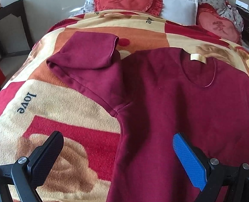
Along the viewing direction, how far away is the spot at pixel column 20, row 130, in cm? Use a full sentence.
The distance between the lens and the spot at pixel column 20, row 130 is 18.1 centimetres.

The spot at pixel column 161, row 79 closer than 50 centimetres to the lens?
Yep

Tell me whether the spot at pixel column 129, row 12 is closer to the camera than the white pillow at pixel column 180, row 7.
Yep

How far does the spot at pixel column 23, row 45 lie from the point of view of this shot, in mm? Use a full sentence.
The spot at pixel column 23, row 45 is at a depth of 1363 millimetres.

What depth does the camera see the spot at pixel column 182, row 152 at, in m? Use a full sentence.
Relative to the camera, the spot at pixel column 182, row 152 sits at a depth of 0.093 metres.

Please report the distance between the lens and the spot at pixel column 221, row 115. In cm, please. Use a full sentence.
Seen from the camera, the spot at pixel column 221, row 115 lies at a depth of 22.1 centimetres.

